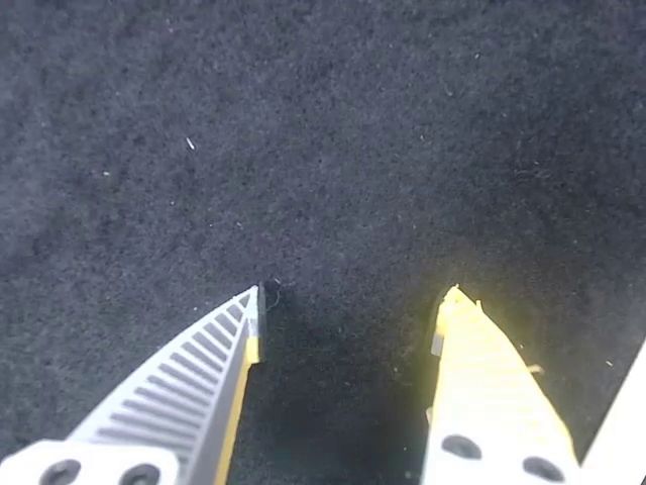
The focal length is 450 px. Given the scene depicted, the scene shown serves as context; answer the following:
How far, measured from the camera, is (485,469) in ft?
0.229

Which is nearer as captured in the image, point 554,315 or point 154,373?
point 154,373

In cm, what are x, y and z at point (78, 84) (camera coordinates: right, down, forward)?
(-6.2, -4.0, 11.6)

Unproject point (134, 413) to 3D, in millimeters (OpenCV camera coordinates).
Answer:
(-33, 30, 80)

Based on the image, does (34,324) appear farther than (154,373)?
Yes

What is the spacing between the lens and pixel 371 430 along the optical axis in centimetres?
13.4

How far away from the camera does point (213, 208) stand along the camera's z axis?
4.83 inches

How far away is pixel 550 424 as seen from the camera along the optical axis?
0.079 metres

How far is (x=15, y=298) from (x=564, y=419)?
0.161 m

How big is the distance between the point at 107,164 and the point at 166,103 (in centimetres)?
2.2

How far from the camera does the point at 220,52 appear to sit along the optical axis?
0.118 metres

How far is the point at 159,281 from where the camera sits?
12.4 cm

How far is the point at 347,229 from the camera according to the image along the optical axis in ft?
0.415

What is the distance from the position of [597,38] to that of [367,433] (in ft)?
0.423

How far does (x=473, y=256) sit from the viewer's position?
0.131 meters

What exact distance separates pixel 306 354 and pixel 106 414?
0.200ft

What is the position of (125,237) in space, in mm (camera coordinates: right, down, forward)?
(-52, -1, 122)

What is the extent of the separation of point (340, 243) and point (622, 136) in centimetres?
8.6

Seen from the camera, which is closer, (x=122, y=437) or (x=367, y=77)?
(x=122, y=437)

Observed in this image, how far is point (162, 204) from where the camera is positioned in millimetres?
121

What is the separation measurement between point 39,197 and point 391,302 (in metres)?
0.098
